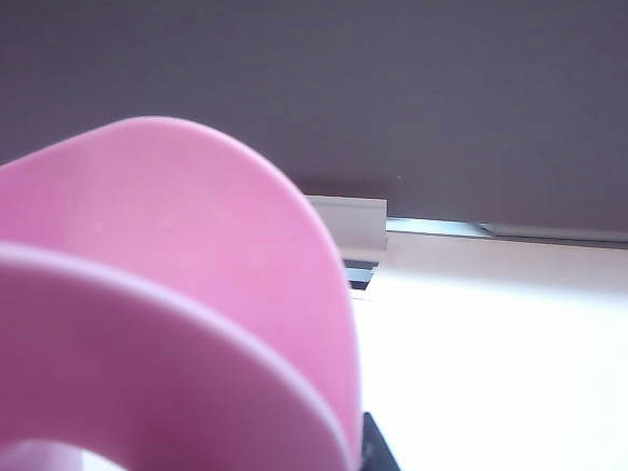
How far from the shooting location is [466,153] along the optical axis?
1.654 feet

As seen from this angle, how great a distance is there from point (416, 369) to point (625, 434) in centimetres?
12.8

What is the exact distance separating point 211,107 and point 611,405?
0.475m

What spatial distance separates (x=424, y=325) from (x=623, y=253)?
253 mm

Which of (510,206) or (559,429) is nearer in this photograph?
(559,429)

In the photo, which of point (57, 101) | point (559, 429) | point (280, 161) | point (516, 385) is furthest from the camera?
point (57, 101)

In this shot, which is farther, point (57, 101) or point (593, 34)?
point (57, 101)

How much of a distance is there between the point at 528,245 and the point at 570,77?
6.88 inches

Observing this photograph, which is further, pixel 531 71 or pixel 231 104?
pixel 231 104

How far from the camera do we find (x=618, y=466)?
10.26 inches

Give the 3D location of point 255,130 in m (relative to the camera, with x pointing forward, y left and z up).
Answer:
(0.563, 0.066, 0.120)

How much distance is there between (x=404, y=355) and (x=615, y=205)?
289 millimetres

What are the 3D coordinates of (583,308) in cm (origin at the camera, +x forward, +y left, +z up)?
(40.7, -22.5, -6.1)

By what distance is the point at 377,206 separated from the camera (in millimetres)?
525

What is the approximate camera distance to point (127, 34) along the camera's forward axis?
560 mm

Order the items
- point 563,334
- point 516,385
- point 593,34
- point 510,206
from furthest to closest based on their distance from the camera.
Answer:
point 510,206
point 593,34
point 563,334
point 516,385

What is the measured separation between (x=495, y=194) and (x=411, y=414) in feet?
0.954

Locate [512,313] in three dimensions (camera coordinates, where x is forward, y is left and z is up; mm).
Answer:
(406, -166, -65)

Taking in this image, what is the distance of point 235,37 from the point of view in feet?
1.713

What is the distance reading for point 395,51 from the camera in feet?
1.575

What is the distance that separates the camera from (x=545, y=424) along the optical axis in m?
0.292

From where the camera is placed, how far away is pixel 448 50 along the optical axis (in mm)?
465

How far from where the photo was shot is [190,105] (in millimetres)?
574
